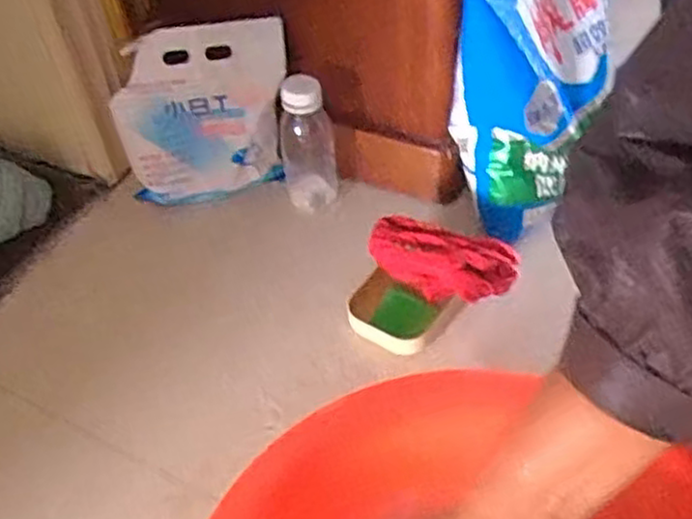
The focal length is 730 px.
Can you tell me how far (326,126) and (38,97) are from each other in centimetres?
63.8

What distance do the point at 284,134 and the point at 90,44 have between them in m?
0.51

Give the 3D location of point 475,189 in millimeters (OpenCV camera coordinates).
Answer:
(134, -72, 761)

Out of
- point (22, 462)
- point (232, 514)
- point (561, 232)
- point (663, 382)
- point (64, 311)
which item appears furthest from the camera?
point (64, 311)

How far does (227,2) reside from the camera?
966 mm

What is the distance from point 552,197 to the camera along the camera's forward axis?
2.452 feet

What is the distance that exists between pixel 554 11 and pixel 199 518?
0.56 m

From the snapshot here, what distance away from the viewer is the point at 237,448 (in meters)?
0.64

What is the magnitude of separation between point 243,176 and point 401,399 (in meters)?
0.43

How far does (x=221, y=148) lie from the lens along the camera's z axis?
82.4 centimetres

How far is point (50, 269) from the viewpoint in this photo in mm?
790

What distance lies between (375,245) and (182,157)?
0.27 meters

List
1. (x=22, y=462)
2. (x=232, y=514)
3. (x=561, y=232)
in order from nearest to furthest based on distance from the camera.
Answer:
1. (x=561, y=232)
2. (x=232, y=514)
3. (x=22, y=462)

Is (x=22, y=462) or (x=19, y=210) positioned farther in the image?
(x=19, y=210)

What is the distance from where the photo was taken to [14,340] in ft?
2.40

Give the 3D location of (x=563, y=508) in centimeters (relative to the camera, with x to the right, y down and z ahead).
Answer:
(11.3, 12.9, 37.7)

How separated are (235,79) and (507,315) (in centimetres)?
38.5

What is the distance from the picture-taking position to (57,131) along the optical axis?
1234 mm

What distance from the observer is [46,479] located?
0.62m

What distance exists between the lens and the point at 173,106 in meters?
0.79

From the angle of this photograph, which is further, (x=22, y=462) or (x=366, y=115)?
(x=366, y=115)

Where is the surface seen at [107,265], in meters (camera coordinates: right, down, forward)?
(-0.267, 0.006, 0.807)

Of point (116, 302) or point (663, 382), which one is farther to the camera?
point (116, 302)
